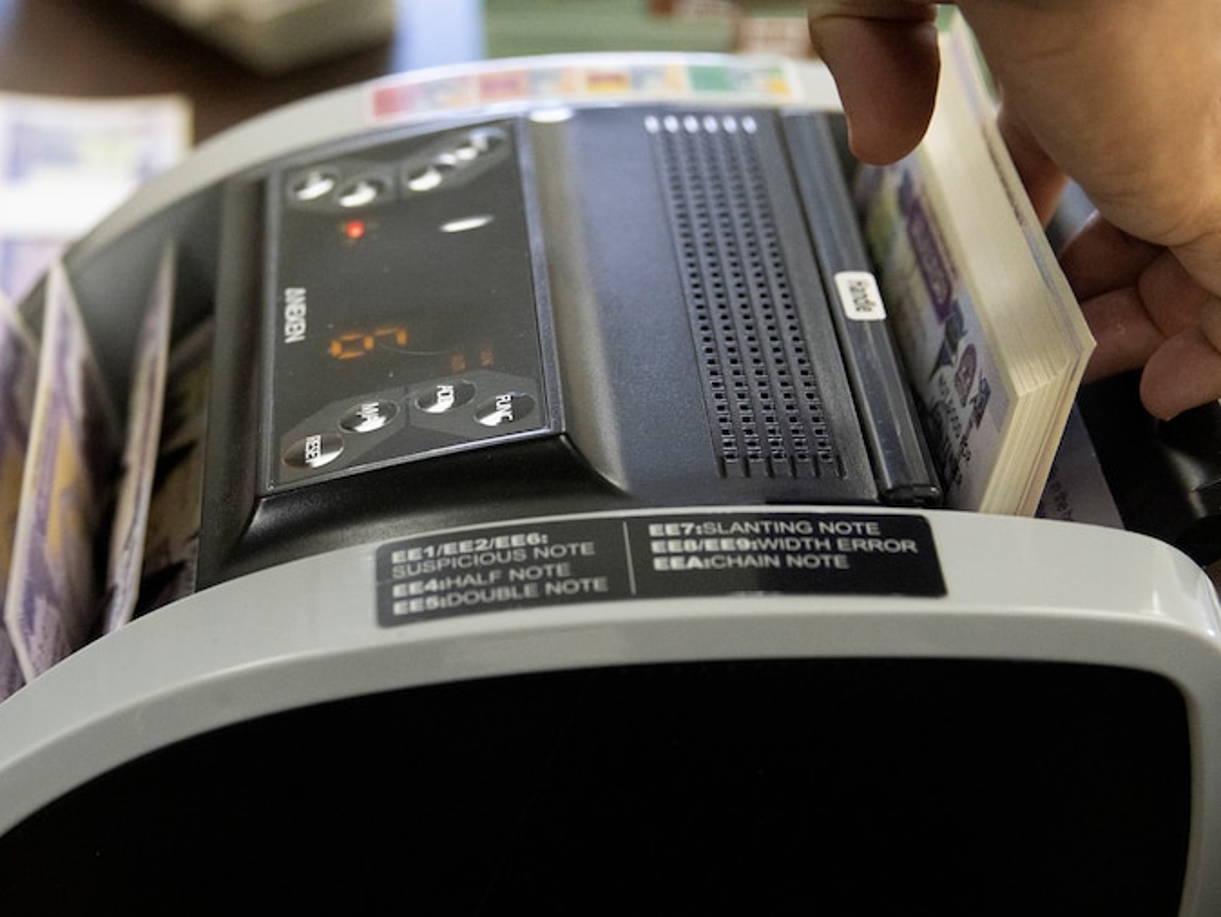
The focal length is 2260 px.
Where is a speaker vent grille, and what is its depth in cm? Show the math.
Position in the image: (740, 299)
Opposite edges: (696, 115), (783, 473)
Size in pixels = √((783 − 696)² + (473 − 115)²) = 368 px
Actual size ≈ 7.8 cm
Depth = focal length × actual size ÷ size in pixels = 2260 × 7.8 ÷ 368 = 47.9 cm
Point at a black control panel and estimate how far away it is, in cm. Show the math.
Position in the image: (399, 303)
Opposite edges: (341, 473), (457, 129)
Size in pixels = √((457 − 341)² + (473 − 129)²) = 363 px
Actual size ≈ 7.7 cm
Depth = focal length × actual size ÷ size in pixels = 2260 × 7.7 ÷ 363 = 47.9 cm
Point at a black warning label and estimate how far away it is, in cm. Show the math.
Position in the image: (658, 560)
Opposite edges: (381, 577), (930, 550)
Size in pixels = √((930 − 381)² + (577 − 550)²) = 550 px
Actual size ≈ 10.1 cm
Depth = focal length × actual size ÷ size in pixels = 2260 × 10.1 ÷ 550 = 41.5 cm
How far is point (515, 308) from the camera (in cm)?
47.0
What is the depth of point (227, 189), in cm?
53.8
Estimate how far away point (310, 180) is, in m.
0.521
